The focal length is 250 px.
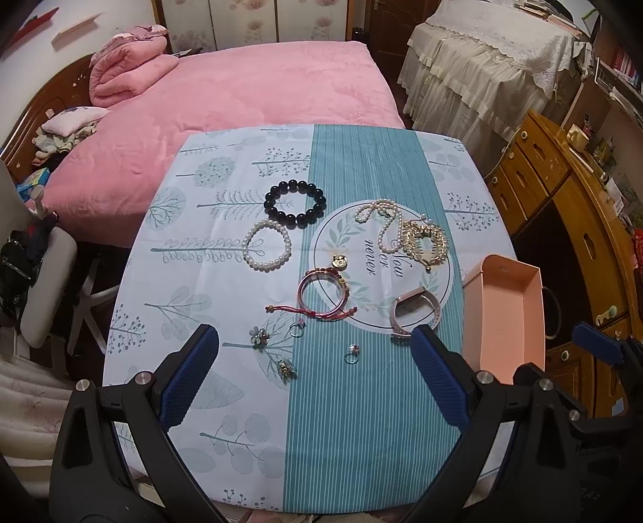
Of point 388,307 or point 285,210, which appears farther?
point 285,210

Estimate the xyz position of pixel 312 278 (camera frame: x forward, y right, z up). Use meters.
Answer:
(0.312, -0.004, -0.032)

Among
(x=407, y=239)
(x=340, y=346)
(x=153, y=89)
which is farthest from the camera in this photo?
(x=153, y=89)

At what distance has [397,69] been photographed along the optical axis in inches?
90.91

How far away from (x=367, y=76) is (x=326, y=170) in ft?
2.973

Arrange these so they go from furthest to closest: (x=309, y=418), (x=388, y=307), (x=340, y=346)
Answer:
(x=388, y=307), (x=340, y=346), (x=309, y=418)

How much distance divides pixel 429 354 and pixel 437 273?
257 mm

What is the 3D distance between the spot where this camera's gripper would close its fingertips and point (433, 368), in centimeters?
6.8

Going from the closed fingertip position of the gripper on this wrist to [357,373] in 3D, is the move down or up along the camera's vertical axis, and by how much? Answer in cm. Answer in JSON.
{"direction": "down", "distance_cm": 10.1}

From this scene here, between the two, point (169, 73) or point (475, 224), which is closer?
point (475, 224)

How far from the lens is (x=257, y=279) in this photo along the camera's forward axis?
31.1 cm

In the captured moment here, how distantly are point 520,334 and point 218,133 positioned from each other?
696 mm

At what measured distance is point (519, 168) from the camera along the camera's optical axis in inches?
28.97

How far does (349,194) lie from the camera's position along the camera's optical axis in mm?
383

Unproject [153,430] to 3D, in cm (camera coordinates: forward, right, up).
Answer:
(4.2, -4.3, -4.7)

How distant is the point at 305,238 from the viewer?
342 mm

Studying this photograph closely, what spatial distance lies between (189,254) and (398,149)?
0.427 m

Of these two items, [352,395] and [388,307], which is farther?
[388,307]

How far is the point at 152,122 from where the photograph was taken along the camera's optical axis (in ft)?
2.609

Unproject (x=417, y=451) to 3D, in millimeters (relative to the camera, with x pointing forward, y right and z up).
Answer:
(199, 119, -231)

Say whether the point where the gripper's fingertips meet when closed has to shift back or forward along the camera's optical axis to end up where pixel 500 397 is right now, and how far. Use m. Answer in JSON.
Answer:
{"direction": "back", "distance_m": 0.079}

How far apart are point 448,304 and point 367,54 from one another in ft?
5.292

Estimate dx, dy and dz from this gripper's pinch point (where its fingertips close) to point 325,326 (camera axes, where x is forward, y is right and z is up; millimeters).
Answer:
(151, 12, -52)

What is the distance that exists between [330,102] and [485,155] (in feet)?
2.684

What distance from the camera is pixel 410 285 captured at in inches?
12.03

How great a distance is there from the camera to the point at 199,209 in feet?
1.221

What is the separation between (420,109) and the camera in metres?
1.380
